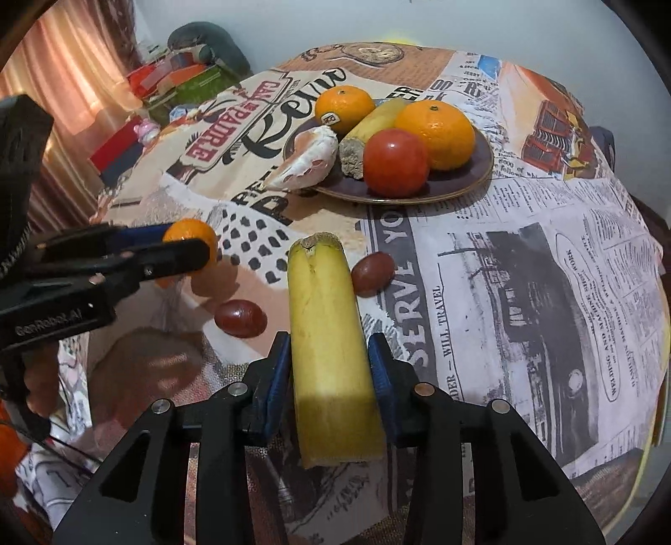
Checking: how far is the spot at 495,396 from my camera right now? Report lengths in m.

0.104 meters

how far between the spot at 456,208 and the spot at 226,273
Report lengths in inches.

6.7 inches

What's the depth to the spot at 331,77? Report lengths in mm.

329 millimeters

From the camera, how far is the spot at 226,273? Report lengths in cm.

17.2 centimeters

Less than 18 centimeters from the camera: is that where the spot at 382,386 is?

yes

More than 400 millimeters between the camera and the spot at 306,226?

no

